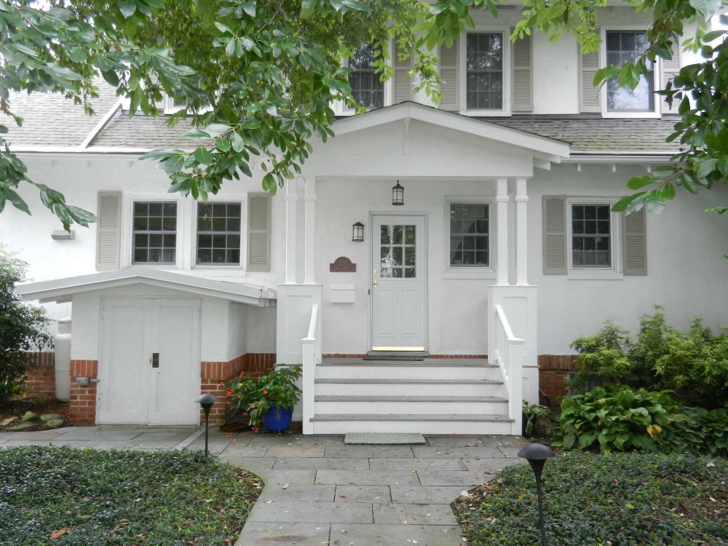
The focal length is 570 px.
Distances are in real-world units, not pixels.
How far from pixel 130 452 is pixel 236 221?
471cm

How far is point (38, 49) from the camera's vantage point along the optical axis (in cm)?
543

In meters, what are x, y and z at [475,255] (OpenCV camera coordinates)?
(1.90, -0.29, 9.79)

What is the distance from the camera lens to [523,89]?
33.8ft

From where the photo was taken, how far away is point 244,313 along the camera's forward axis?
365 inches

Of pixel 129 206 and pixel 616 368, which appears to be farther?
pixel 129 206

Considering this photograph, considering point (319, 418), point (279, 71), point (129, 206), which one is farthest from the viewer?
point (129, 206)

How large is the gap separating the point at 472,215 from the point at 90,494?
280 inches

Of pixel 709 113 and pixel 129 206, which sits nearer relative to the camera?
pixel 709 113

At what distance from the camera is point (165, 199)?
9734 millimetres

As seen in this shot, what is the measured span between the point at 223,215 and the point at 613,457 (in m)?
6.97

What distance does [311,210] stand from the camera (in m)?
8.35

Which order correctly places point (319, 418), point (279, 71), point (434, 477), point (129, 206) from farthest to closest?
point (129, 206) → point (319, 418) → point (434, 477) → point (279, 71)

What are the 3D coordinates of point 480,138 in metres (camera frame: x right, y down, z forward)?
(1.67, -1.93, 8.25)

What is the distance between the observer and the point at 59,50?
6.18m

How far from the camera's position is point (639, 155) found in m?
9.02

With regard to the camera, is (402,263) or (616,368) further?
(402,263)

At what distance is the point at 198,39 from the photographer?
693cm

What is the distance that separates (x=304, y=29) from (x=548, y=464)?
5.74 meters

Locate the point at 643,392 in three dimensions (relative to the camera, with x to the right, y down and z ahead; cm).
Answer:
(338, 144, 693)

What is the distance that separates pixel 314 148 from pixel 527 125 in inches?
159

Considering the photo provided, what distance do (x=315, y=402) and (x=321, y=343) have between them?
146cm

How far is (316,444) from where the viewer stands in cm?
699
